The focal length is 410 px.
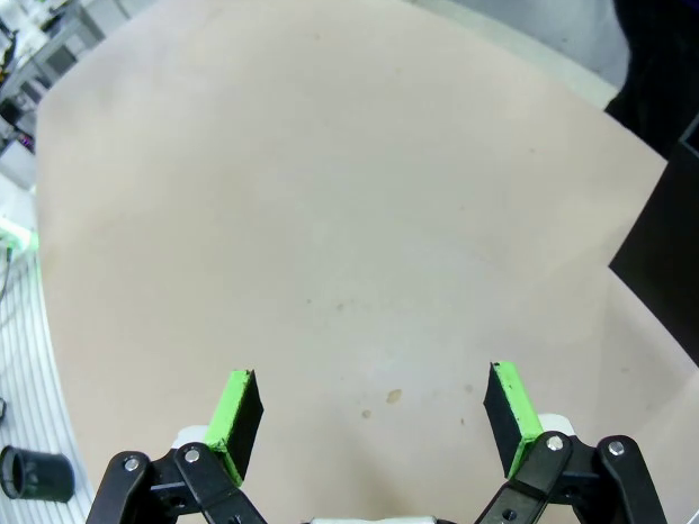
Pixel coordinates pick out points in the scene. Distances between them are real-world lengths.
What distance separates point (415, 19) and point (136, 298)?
0.452 meters

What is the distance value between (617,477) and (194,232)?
15.13 inches

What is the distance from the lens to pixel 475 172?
32.7cm

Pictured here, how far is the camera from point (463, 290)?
288mm

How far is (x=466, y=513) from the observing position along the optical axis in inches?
8.71

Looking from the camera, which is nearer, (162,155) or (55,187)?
(162,155)

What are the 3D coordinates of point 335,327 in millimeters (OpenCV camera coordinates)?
(-10, 49, 301)

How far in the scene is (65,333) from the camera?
1.238 feet

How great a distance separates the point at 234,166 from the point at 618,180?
0.364 metres

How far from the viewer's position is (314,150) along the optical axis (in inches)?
15.12

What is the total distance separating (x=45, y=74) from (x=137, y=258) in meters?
2.080

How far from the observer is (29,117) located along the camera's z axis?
164.3 cm

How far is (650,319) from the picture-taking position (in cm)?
23.9

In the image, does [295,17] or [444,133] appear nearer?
[444,133]

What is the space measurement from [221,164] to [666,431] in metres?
0.465

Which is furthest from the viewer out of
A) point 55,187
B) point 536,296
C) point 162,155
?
point 55,187

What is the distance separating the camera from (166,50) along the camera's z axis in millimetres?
592

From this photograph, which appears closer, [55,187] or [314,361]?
[314,361]

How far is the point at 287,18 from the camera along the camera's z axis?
52.0cm

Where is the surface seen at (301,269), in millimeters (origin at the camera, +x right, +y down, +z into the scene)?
(-39, 6, 330)

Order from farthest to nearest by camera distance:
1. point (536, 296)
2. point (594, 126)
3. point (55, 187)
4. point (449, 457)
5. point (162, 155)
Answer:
1. point (55, 187)
2. point (162, 155)
3. point (594, 126)
4. point (536, 296)
5. point (449, 457)

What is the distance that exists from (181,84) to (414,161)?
1.236 ft

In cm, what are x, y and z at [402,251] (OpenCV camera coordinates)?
(4.1, -0.8, 31.4)
